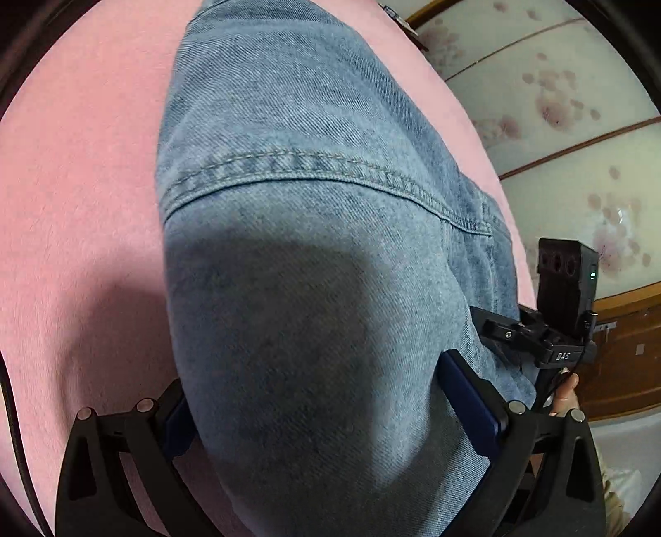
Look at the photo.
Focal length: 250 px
Next, the distance between the light-blue denim garment at (313, 231) and the point at (484, 139). Tell me briefly. Straight line: 145.6 cm.
I want to know how far the light-blue denim garment at (313, 231) is from the camera. Tell me briefly. The depth is 7.2 cm.
Estimate the camera's range to the point at (484, 139). Tell me briefly. About 102.1 cm.
Identify whichever of the point at (532, 230) and the point at (173, 358) lies farther from the camera. Tell me briefly. The point at (532, 230) is the more distant one.
Out of the point at (338, 443) and the point at (533, 234), which one is the farther away? Tell me briefly. The farther one is the point at (533, 234).
Depth to the point at (458, 92), please. Tell me briefly. That's 104.3 cm.
